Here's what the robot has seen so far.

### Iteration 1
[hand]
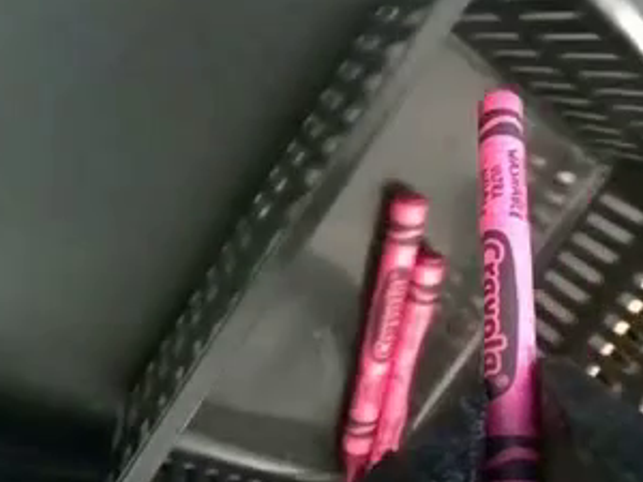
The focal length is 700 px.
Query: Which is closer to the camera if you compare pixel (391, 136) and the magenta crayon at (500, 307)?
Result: the magenta crayon at (500, 307)
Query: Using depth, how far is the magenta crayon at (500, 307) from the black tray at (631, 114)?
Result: 7.0cm

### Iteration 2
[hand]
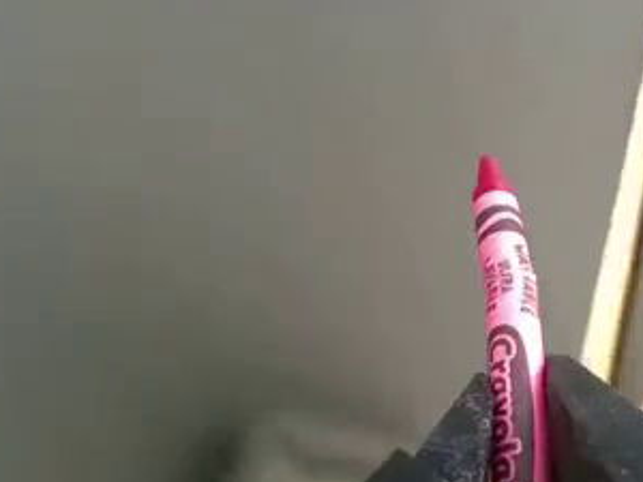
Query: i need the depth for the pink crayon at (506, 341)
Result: 11.1cm
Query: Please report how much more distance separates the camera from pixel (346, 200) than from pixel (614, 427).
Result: 12.7cm
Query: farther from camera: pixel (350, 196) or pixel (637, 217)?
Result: pixel (637, 217)
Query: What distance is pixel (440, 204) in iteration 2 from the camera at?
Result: 22.3cm
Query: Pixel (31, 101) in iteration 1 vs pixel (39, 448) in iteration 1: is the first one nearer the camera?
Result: yep

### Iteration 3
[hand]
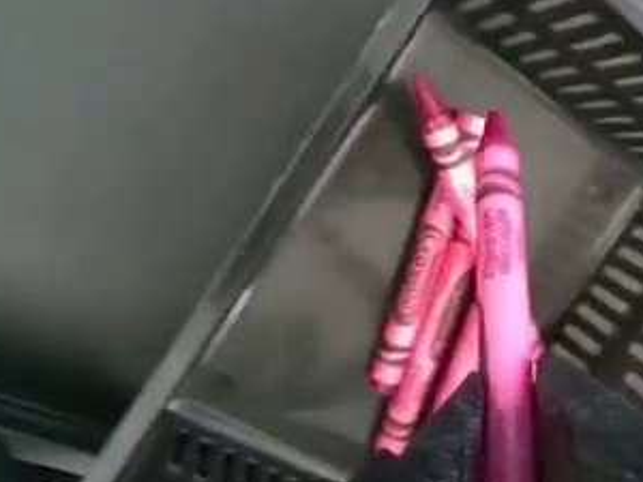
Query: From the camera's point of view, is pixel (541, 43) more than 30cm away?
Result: nope
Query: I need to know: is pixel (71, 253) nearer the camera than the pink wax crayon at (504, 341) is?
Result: nope
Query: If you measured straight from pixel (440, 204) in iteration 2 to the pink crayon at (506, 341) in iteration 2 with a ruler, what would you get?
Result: 11.6cm
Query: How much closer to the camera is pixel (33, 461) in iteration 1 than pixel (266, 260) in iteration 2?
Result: 2.7cm
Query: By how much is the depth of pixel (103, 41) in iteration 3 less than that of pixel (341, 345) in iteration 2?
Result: 4.2cm
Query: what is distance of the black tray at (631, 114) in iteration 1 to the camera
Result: 14.7cm
